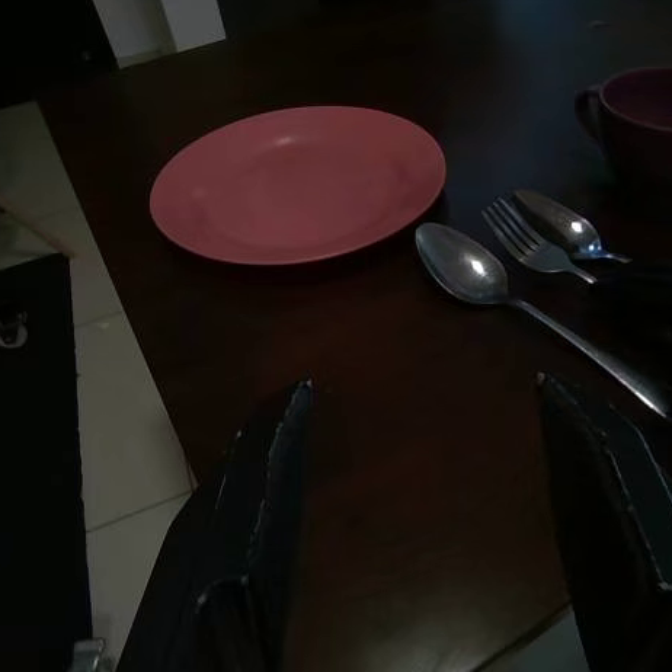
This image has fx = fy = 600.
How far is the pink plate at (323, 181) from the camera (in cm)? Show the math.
True size ≈ 20.7 cm
Endpoints: (150, 206), (443, 164)
Size in the image = √((443 - 150)² + (206 - 164)²) = 296 px
Distance from the camera = focal length × true size / size in the image = 600 × 20.7 / 296 = 42.0 cm
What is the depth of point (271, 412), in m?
0.09
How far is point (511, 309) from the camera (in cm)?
33.8
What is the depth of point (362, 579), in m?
0.23
